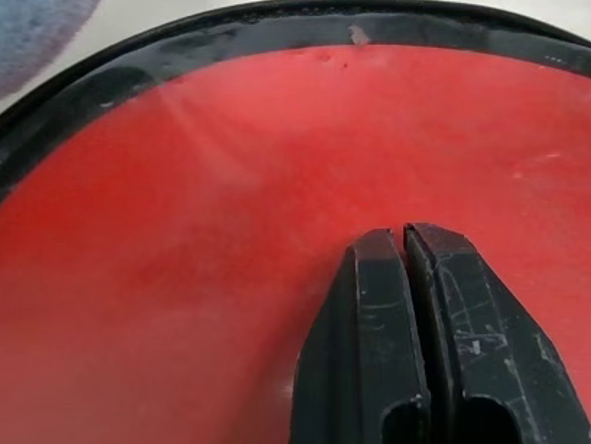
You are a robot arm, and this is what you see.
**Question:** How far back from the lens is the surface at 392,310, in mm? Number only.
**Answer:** 72

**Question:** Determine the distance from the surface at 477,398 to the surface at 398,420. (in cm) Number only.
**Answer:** 0.9

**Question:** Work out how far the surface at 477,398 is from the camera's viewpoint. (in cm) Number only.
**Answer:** 6.0

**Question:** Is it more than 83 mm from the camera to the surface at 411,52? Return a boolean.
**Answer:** true

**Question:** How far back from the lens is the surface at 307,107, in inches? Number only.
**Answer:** 5.2

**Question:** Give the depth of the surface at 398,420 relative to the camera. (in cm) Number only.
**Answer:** 6.1

